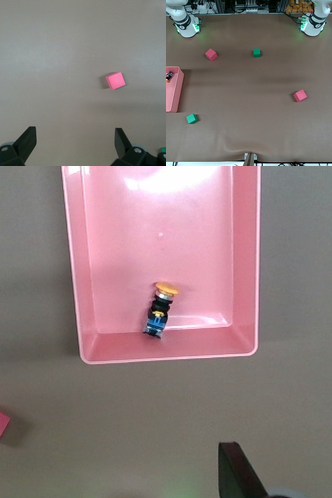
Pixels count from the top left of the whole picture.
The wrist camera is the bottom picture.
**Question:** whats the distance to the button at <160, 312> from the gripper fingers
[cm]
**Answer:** Something like 42.2 cm.

